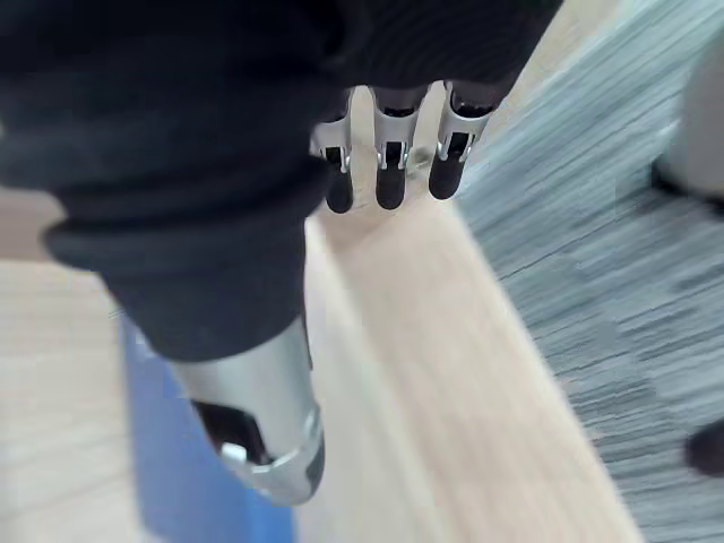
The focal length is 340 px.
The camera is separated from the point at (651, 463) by 47.8 cm.
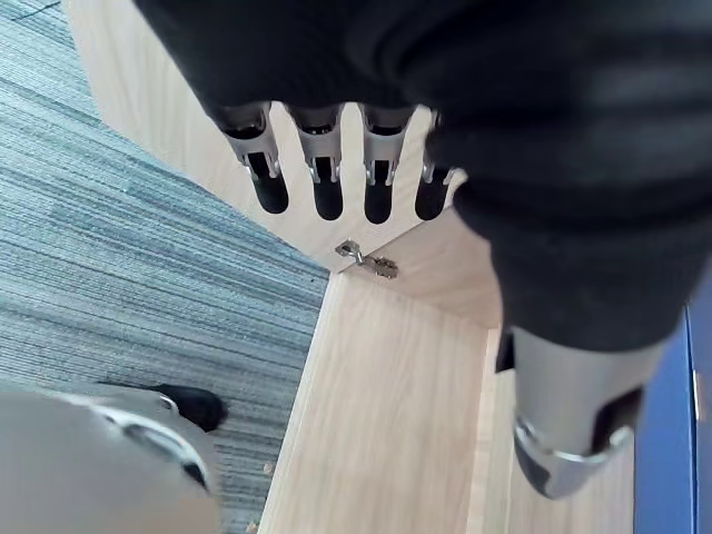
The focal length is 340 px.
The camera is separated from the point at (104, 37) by 34.1 cm.
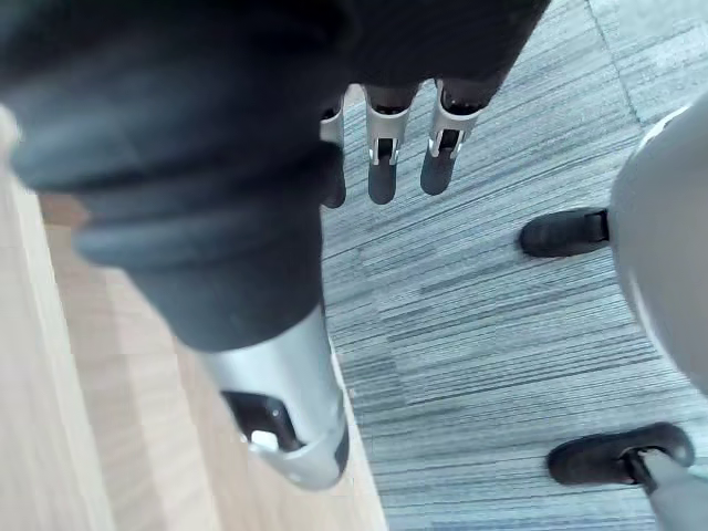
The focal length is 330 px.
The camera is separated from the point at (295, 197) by 5.7 cm.
